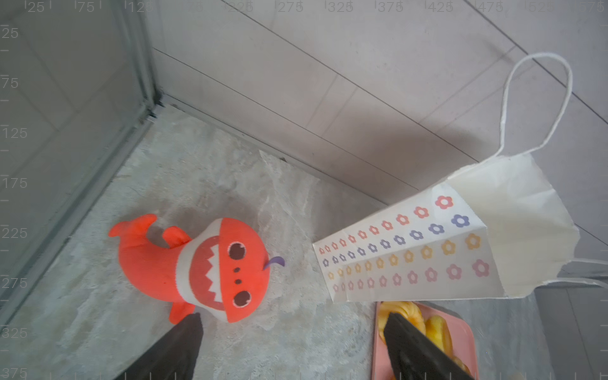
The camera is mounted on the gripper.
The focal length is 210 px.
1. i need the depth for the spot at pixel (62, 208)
Roughly 29.9 centimetres.
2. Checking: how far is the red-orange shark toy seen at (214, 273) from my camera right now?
Around 26.2 centimetres.
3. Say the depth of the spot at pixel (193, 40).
34.5 centimetres.
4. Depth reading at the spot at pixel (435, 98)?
The depth is 33.1 centimetres.
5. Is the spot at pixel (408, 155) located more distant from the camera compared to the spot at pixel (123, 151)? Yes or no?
yes
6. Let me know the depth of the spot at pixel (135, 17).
27.7 centimetres, roughly.
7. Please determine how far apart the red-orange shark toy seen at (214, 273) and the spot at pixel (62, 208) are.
24.4 centimetres or so.
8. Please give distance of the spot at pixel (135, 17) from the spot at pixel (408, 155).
Around 49.1 centimetres.
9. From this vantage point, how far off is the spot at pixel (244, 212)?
Roughly 39.5 centimetres.
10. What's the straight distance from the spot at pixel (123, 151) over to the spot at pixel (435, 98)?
Straight line: 51.5 centimetres.
